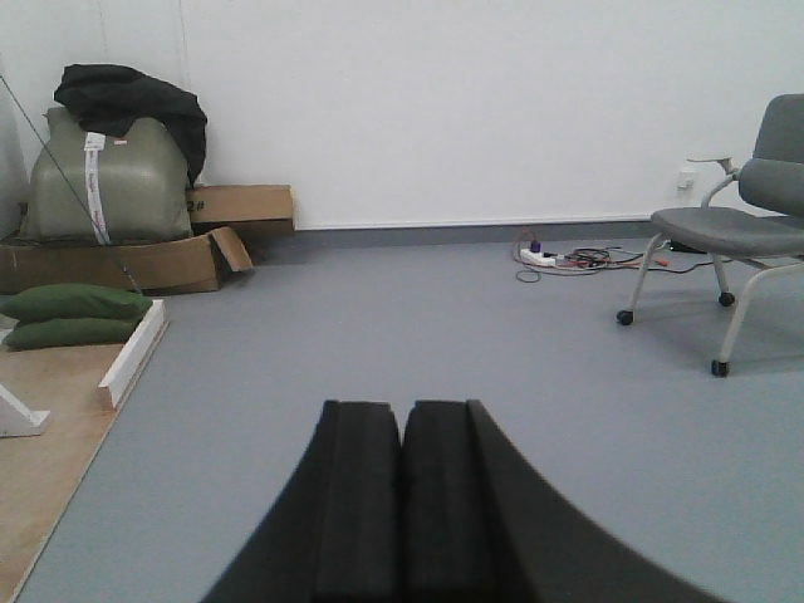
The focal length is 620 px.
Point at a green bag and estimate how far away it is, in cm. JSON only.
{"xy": [68, 300], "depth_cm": 210.6}
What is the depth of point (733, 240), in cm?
192.5
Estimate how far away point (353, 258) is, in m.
3.042
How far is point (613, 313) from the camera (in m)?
2.437
